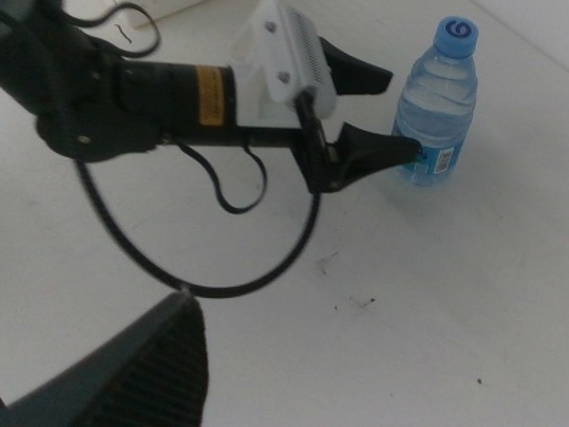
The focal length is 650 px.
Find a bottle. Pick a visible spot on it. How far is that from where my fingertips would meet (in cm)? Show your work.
Where the fingertips would meet: at (400, 347), depth ~ 11.9 cm
Bottle: at (442, 85), depth ~ 49.7 cm
Forward = object depth - fingertip depth = 49.7 - 11.9 = 37.8 cm
Right of the fingertips ~ 5.5 cm
Down from the fingertips ~ -9.9 cm
Total distance = sqrt(forward**2 + right**2 + down**2) = sqrt(37.8**2 + 5.5**2 + (-9.9)**2) = 39.5 cm
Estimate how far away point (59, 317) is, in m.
0.48
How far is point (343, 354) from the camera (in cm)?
48.9
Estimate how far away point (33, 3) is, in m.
0.34
